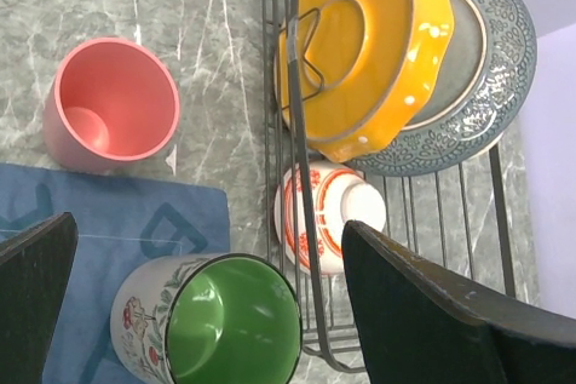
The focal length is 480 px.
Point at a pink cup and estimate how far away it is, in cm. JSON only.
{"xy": [113, 101], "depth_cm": 35.8}
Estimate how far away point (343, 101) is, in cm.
38.2
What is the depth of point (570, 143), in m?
0.719
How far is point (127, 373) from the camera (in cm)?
36.2
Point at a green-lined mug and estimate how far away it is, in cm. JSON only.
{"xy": [207, 326], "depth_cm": 39.3}
